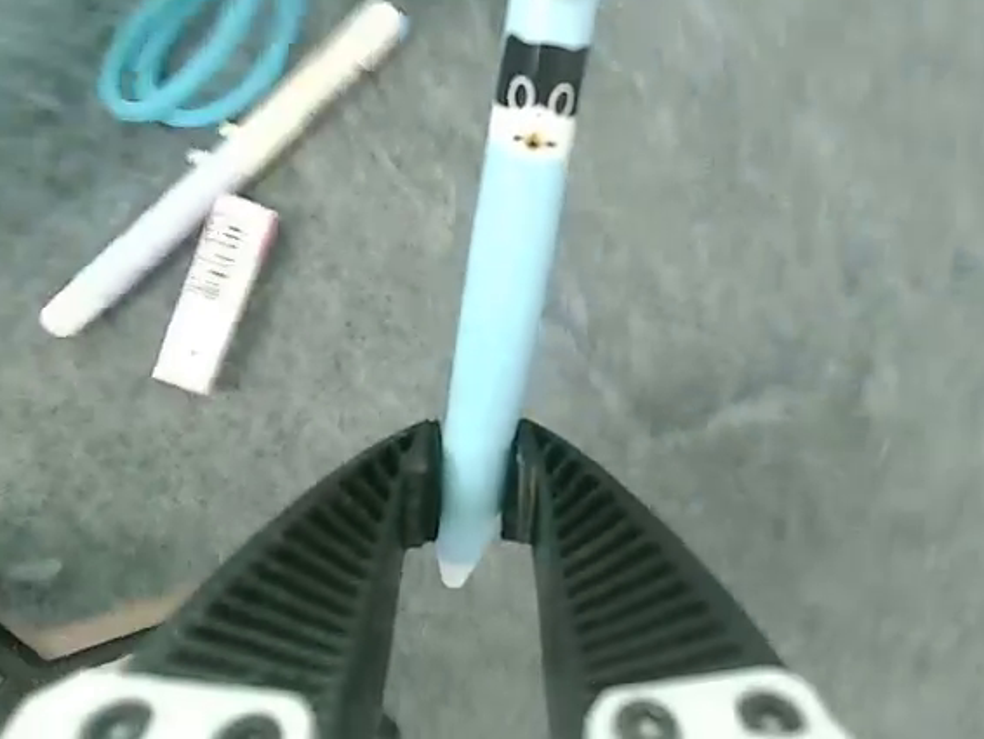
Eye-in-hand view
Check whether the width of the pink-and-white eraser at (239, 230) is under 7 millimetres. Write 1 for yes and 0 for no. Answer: 0
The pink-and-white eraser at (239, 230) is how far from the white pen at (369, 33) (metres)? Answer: About 0.074 metres apart.
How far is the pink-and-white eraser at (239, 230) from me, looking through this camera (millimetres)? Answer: Approximately 231 millimetres.
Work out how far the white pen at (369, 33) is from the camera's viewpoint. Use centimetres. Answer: 24.6 centimetres from the camera.
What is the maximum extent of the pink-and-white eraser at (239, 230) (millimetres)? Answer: I'd put the pink-and-white eraser at (239, 230) at 58 millimetres.
